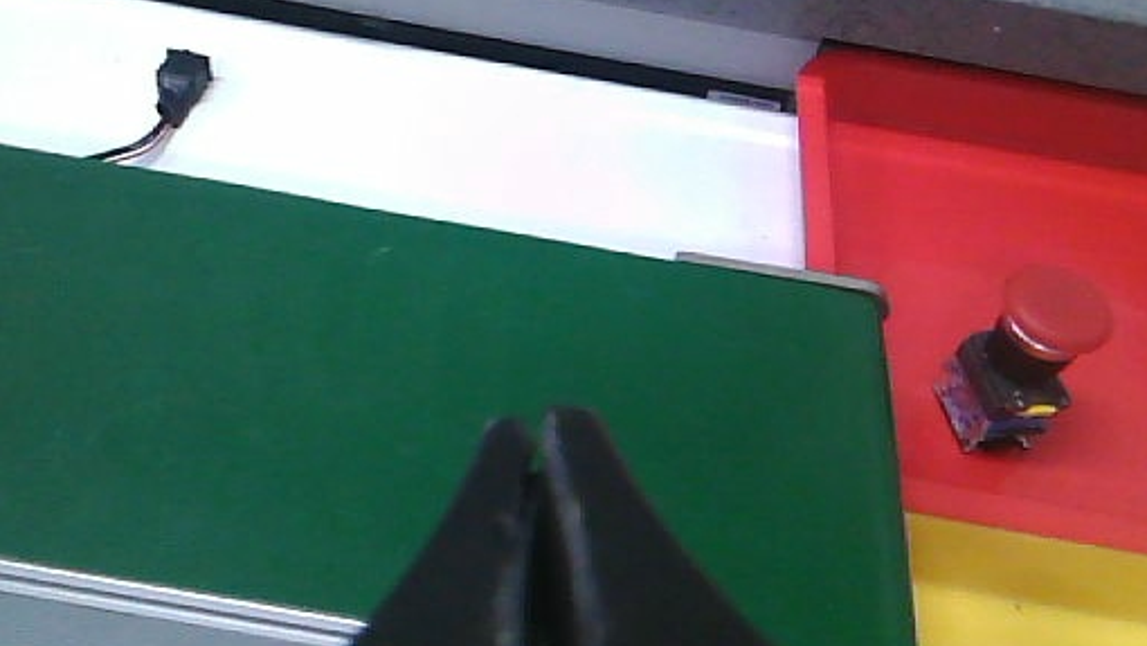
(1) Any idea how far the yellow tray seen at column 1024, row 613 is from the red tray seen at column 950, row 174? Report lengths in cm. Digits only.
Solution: 22.7
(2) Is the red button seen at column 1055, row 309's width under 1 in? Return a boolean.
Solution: false
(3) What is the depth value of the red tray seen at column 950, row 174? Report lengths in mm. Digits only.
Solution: 554
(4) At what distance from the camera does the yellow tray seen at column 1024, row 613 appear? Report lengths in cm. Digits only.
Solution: 39.7
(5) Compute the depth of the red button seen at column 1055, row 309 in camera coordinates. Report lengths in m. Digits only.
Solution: 0.397
